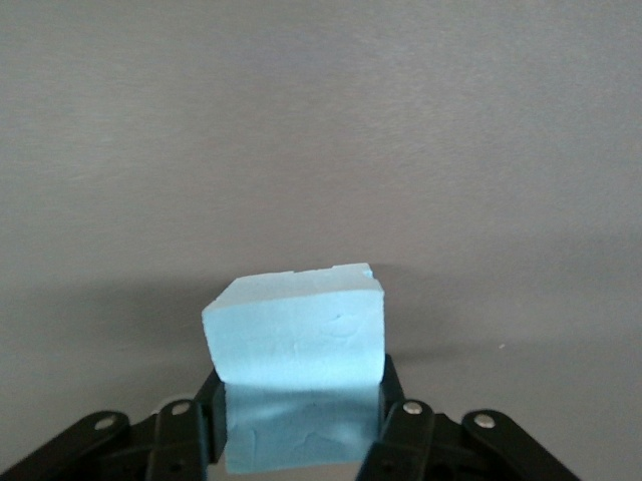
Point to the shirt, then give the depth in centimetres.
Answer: I can't tell, because I don't see any shirt.
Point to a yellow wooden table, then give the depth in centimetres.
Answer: There isn't a yellow wooden table in this view.
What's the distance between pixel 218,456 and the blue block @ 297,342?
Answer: 4.7 cm
